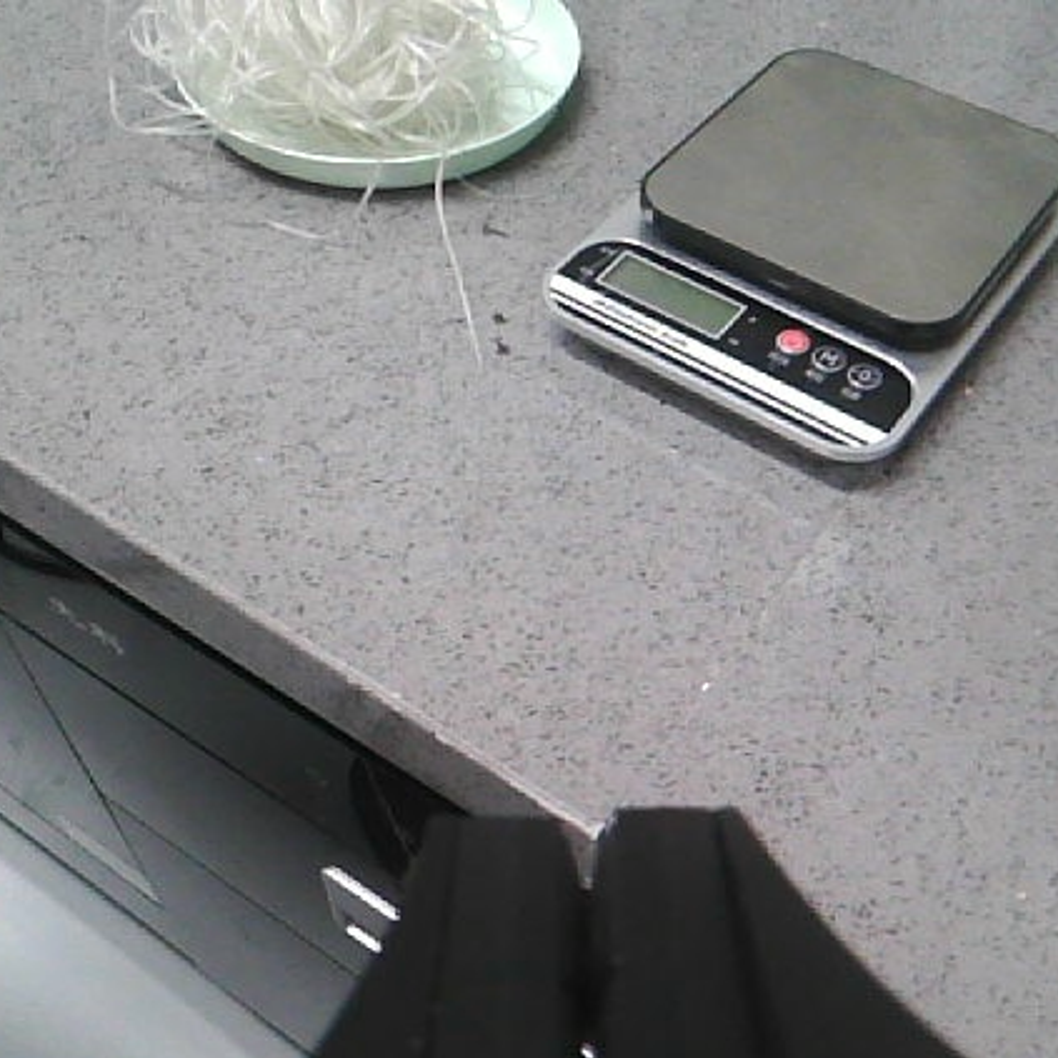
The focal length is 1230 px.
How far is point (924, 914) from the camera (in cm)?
34.0
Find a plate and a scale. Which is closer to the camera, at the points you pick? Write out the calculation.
Plate: at (546, 43), depth ~ 58.0 cm
Scale: at (829, 243), depth ~ 46.1 cm
Comparison: 46.1 < 58.0
Closer: scale
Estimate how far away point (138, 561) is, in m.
0.42
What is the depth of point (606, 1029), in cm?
8.3
